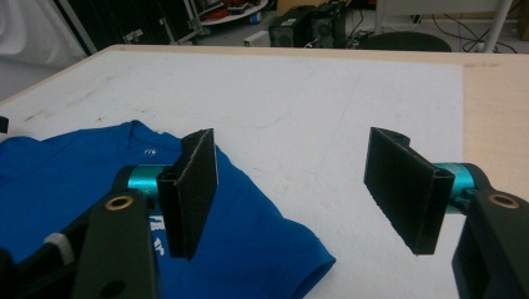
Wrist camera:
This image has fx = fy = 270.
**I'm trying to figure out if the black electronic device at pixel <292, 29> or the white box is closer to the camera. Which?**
black electronic device

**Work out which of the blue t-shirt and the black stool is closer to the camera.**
blue t-shirt

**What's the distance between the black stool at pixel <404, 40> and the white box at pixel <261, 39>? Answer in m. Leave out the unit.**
1.156

